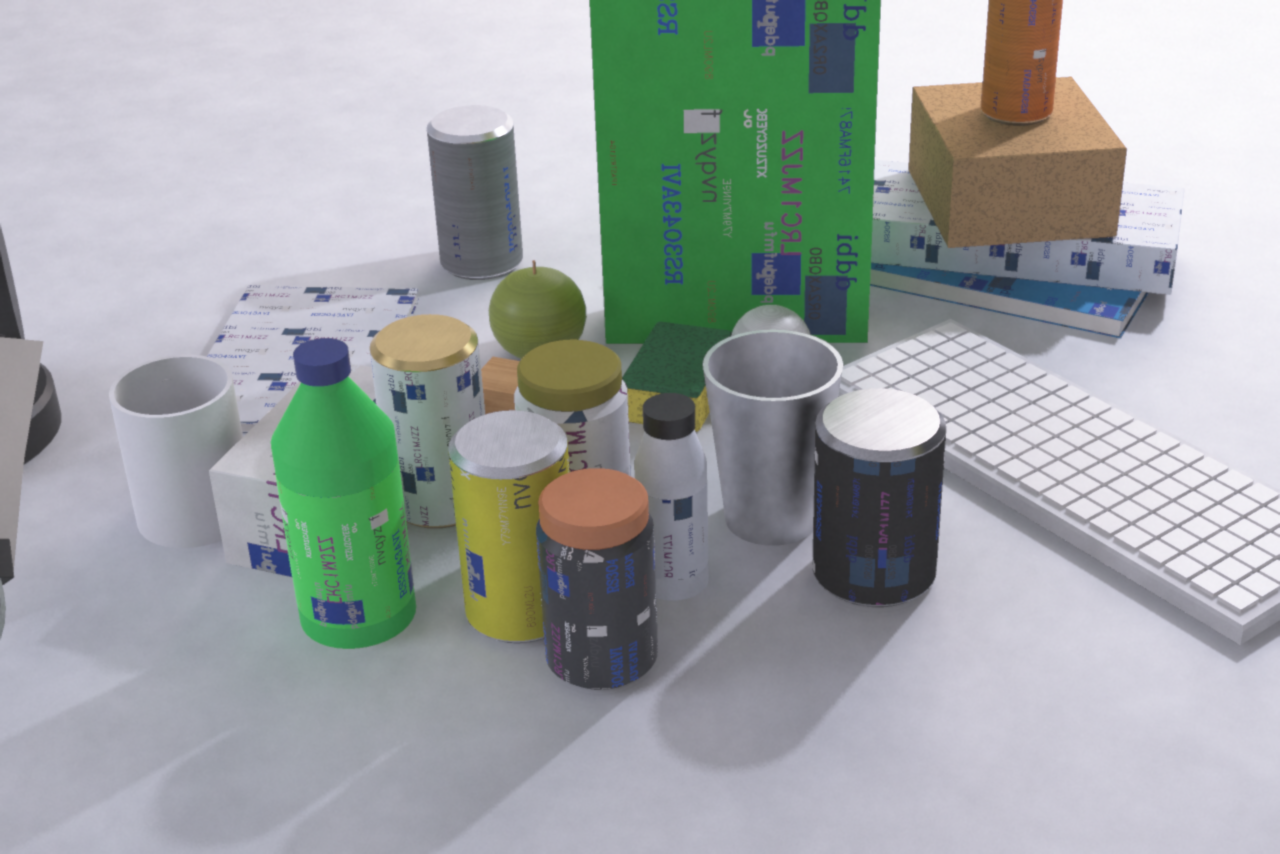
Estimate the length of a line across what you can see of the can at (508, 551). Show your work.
Real span ~ 13.3 cm
Endpoints: (508, 411), (508, 642)
Apparent span = 642 - 411 = 231 px
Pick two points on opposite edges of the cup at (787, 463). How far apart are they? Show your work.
Real span ~ 13.1 cm
Endpoints: (768, 330), (798, 540)
Apparent span = sqrt((798 - 768)**2 + (540 - 330)**2) = 212 px
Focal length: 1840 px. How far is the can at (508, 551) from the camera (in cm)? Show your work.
Distance from the camera = focal length * real span / apparent span = 1840 * 13.3 / 231 = 105.9 cm
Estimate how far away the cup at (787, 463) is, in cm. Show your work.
Distance from the camera = focal length * real span / apparent span = 1840 * 13.1 / 212 = 113.7 cm
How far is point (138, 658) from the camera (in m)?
1.059
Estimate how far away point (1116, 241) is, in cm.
134.5
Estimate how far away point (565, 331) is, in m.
1.299
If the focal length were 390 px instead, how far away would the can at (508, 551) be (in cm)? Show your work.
Distance from the camera = focal length * real span / apparent span = 390 * 13.3 / 231 = 22.5 cm
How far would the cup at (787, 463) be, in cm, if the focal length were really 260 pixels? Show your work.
Distance from the camera = focal length * real span / apparent span = 260 * 13.1 / 212 = 16.1 cm
